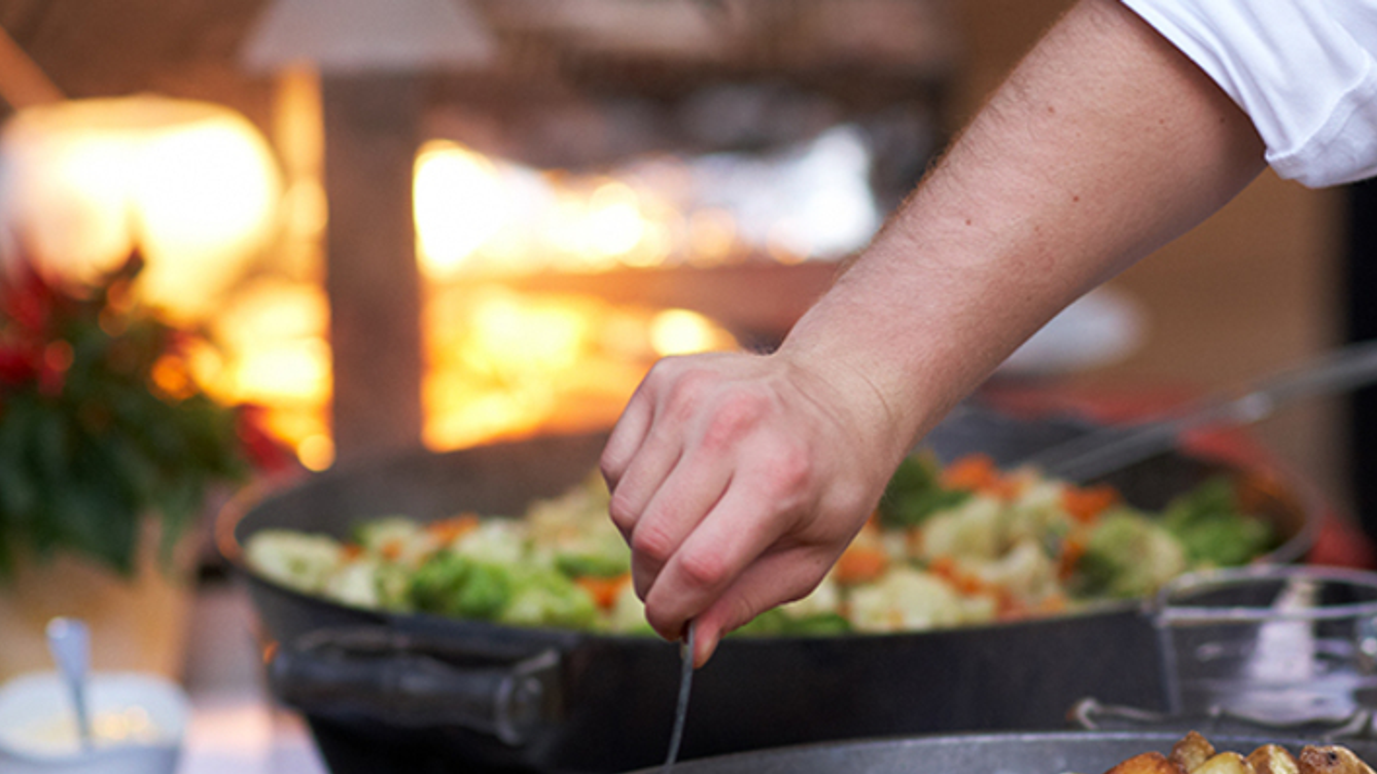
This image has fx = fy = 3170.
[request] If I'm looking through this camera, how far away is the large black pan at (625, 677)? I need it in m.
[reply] ~1.396 meters
